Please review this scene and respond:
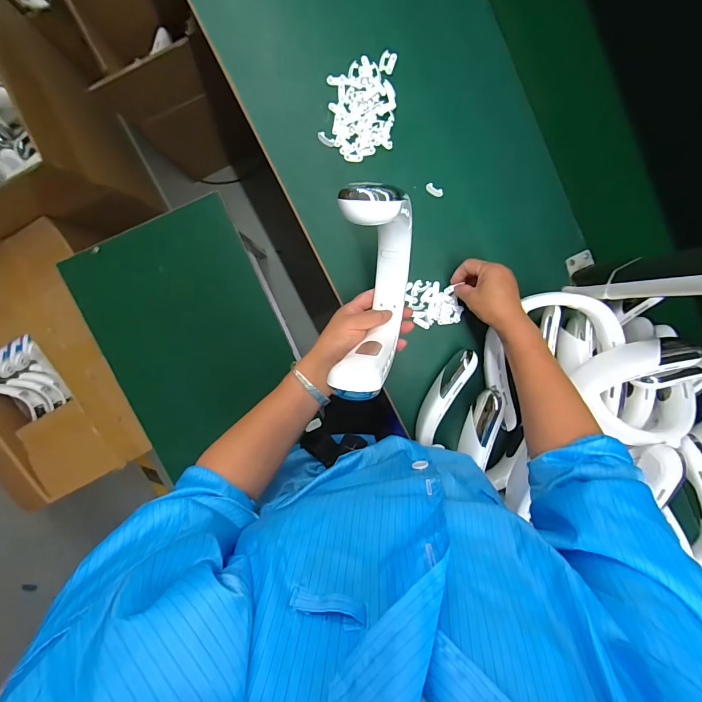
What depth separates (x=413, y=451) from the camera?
0.47 meters

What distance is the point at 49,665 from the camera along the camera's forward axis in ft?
0.53

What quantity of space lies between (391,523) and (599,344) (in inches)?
17.43

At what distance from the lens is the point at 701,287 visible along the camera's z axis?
38.3 centimetres

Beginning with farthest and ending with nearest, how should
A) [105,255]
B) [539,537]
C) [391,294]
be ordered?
[105,255] → [391,294] → [539,537]

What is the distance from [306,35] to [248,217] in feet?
2.97

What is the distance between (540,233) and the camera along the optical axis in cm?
53.8

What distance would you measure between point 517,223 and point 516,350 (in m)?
0.21

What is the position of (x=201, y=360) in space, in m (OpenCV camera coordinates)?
(-0.354, 0.022, 0.863)

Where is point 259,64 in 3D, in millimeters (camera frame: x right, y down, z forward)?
(-133, -418, 532)

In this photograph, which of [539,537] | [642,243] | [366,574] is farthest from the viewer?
[642,243]

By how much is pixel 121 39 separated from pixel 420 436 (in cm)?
133.7

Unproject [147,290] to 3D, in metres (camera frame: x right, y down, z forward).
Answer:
(-0.451, -0.133, 0.806)

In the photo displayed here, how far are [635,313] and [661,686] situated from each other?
507 mm

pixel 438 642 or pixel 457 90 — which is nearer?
pixel 438 642

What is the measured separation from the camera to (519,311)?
47.7cm

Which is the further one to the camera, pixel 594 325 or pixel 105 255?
pixel 105 255

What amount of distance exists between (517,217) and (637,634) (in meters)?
0.49

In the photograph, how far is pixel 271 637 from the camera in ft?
0.61

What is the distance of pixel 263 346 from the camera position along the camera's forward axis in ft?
2.96

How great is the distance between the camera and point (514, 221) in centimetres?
54.0

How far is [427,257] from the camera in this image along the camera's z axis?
0.58 m

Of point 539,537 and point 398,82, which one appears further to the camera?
point 398,82
